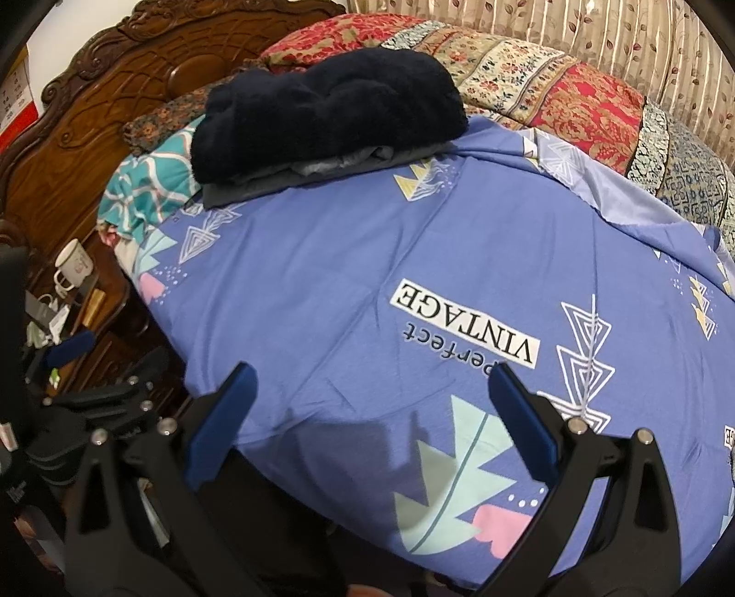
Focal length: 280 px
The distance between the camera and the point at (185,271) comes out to 371 mm.
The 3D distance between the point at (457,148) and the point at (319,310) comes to 404 mm.
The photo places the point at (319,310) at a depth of 301 mm.
